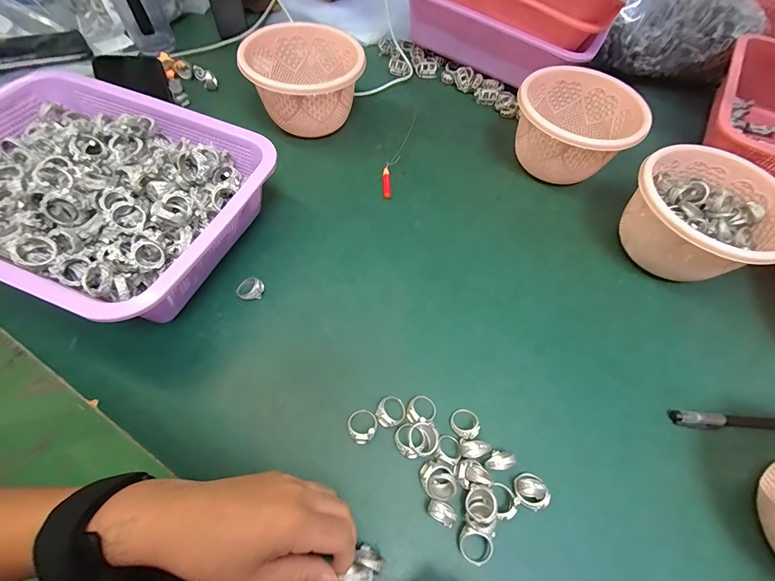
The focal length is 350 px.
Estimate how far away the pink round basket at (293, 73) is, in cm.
46.2
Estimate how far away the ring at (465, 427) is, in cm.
29.3
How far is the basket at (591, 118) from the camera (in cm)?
44.5
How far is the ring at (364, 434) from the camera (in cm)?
28.7
